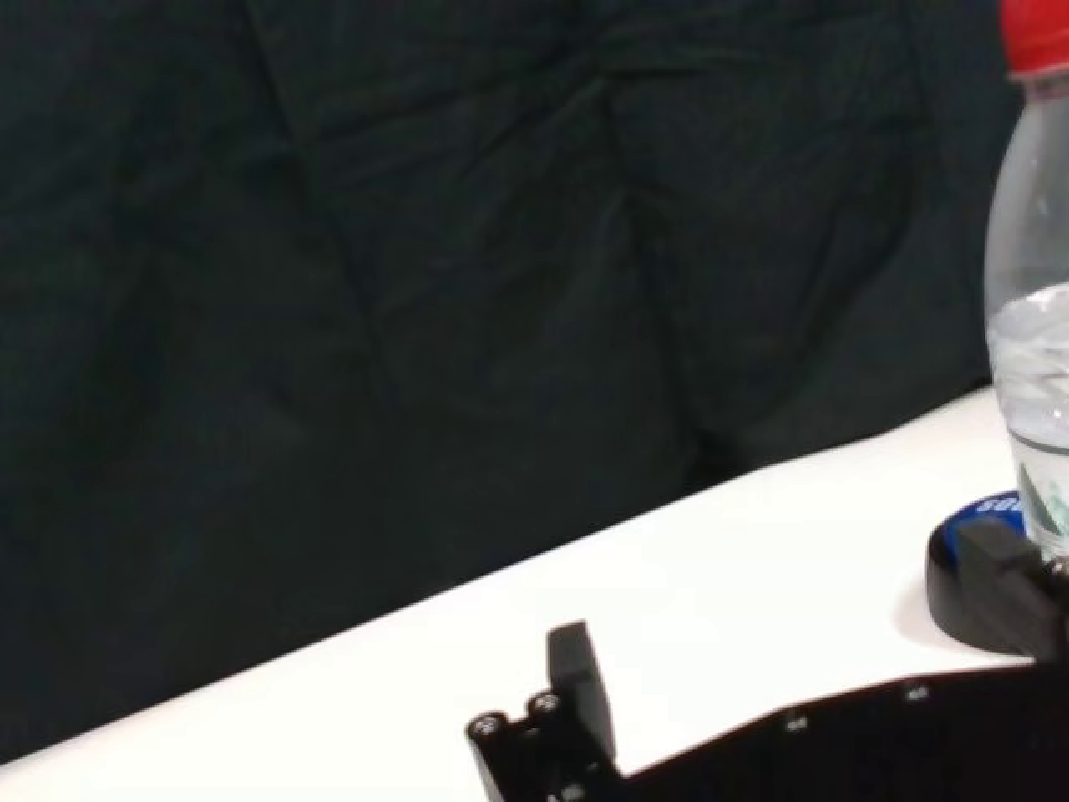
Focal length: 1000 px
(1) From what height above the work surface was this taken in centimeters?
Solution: 22.1
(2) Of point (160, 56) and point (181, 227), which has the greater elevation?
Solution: point (160, 56)
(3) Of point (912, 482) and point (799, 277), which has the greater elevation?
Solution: point (799, 277)
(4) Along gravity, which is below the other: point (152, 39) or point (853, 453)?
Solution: point (853, 453)
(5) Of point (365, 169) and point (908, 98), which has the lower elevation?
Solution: point (908, 98)
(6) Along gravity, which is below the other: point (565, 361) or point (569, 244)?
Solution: point (565, 361)
